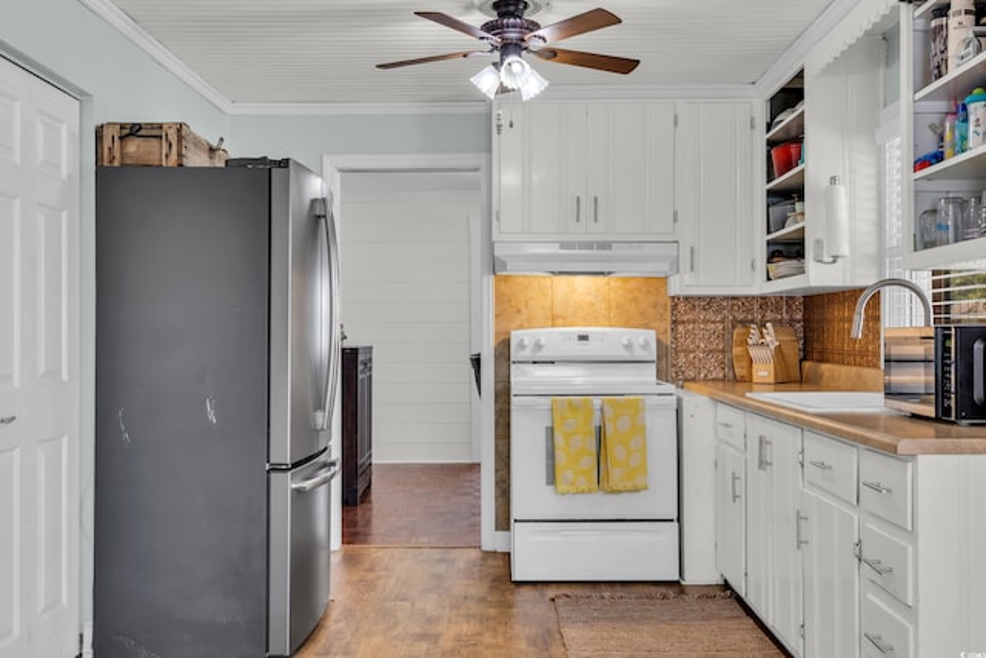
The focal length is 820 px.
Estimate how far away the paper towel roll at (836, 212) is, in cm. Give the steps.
Edges: (837, 175), (837, 258)
Physical span ≈ 33.7 cm
Apparent span = 258 − 175 = 83 px
Depth = focal length × physical span ÷ apparent span = 820 × 33.7 ÷ 83 = 332.9 cm
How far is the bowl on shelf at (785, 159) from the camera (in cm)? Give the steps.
Edges: (782, 142), (782, 175)
Physical span ≈ 15.4 cm
Apparent span = 175 − 142 = 33 px
Depth = focal length × physical span ÷ apparent span = 820 × 15.4 ÷ 33 = 382.7 cm
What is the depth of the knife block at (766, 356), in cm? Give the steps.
Edges: (731, 353), (800, 353)
Physical span ≈ 34.4 cm
Apparent span = 800 − 731 = 69 px
Depth = focal length × physical span ÷ apparent span = 820 × 34.4 ÷ 69 = 408.8 cm
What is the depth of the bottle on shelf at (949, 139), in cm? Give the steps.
Edges: (949, 112), (947, 159)
Physical span ≈ 13.8 cm
Apparent span = √((949 − 947)² + (159 − 112)²) = 47 px
Depth = focal length × physical span ÷ apparent span = 820 × 13.8 ÷ 47 = 240.8 cm
